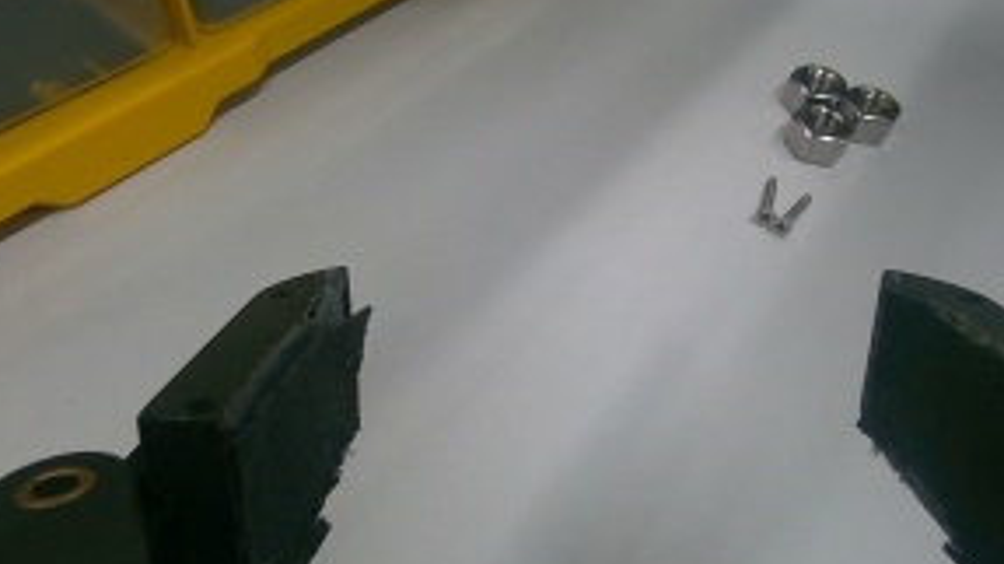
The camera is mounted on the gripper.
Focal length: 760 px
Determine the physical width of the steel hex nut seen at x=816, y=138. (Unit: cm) Approx. 2.0 centimetres
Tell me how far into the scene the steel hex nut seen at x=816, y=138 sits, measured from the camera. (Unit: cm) Approx. 27.2 centimetres
